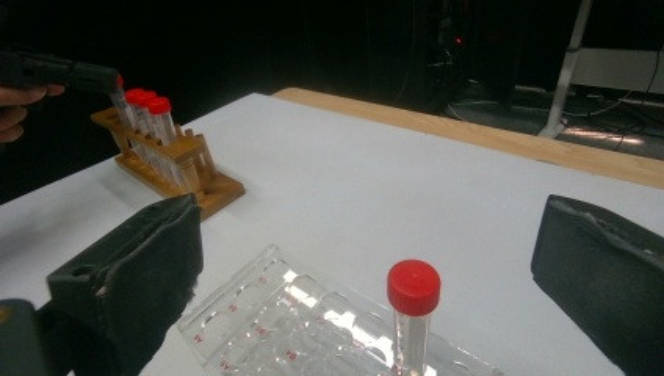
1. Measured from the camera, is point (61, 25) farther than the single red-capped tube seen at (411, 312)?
yes
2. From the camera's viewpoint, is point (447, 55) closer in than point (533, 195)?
no
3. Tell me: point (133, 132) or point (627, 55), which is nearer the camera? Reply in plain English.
Point (133, 132) is closer.
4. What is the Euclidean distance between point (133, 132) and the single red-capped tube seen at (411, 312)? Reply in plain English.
Somewhere around 39.5cm.
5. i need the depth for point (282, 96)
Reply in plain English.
The camera is 73.8cm from point (282, 96).
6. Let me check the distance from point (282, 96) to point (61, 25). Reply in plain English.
62.0cm
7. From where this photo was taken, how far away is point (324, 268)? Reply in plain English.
Looks like 30.8cm.
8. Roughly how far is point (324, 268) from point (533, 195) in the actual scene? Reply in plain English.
About 23.0cm.
